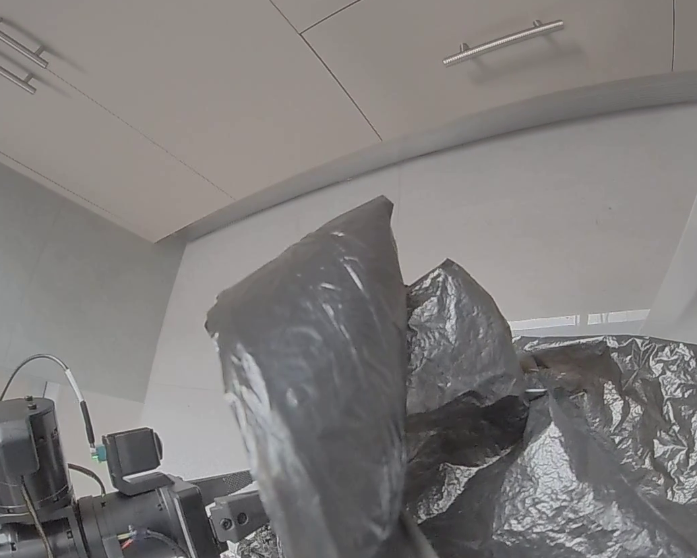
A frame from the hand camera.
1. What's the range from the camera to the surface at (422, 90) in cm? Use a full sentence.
Seen from the camera, the surface at (422, 90) lies at a depth of 47.0cm.
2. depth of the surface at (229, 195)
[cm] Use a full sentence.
The depth of the surface at (229, 195) is 75.3cm.
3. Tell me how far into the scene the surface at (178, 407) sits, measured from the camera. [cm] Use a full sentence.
The camera sees the surface at (178, 407) at a depth of 77.8cm.
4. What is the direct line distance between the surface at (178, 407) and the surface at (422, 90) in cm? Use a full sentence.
From the surface at (178, 407) to the surface at (422, 90) it is 84.1cm.
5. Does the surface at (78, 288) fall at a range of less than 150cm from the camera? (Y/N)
Y
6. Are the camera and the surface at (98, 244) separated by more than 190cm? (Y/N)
N
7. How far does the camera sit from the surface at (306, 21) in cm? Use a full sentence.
Measured from the camera, the surface at (306, 21) is 39.2cm away.
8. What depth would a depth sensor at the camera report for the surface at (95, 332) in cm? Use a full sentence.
The estimated depth of the surface at (95, 332) from the camera is 79.5cm.
